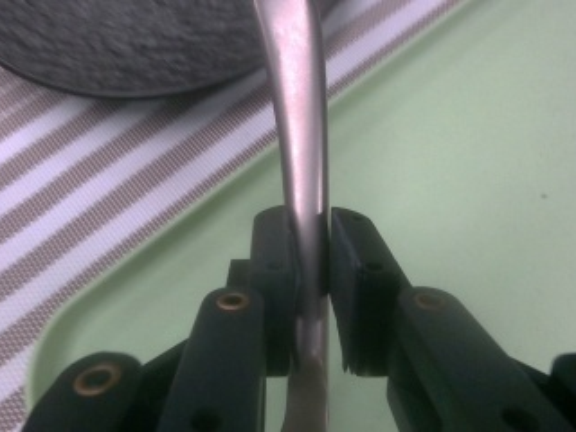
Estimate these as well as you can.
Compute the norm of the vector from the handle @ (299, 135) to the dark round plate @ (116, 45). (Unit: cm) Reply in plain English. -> I'd say 13.4 centimeters.
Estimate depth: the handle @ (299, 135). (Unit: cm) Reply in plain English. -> The handle @ (299, 135) sits about 9.6 centimeters away.
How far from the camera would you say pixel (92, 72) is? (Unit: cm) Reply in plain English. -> That's 16.8 centimeters.
